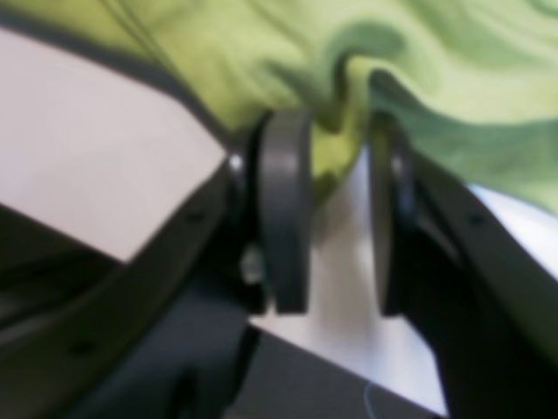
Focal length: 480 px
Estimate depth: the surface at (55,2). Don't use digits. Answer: fifteen centimetres
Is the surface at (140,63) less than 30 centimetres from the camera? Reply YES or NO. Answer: YES
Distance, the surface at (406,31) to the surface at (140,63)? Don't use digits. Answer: eight centimetres
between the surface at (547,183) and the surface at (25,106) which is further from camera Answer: the surface at (25,106)
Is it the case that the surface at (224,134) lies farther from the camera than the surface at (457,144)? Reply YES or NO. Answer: YES
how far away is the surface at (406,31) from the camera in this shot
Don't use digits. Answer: twelve centimetres
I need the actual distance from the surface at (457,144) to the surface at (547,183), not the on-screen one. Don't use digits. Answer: three centimetres
